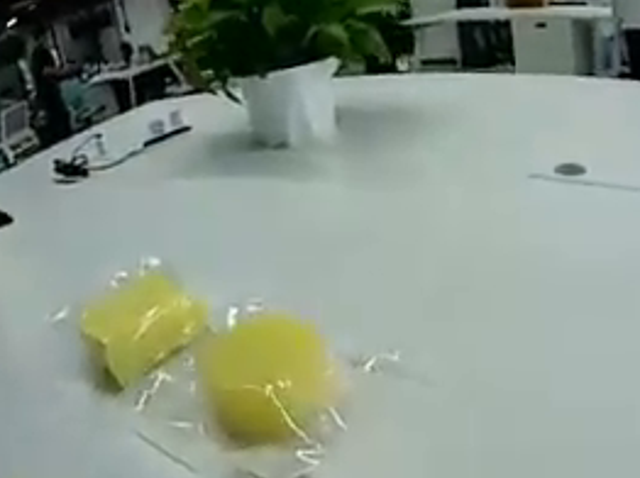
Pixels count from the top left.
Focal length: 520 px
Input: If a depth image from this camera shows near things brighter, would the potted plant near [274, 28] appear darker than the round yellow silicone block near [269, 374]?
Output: yes
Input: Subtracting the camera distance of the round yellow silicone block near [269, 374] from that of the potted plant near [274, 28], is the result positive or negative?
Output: positive
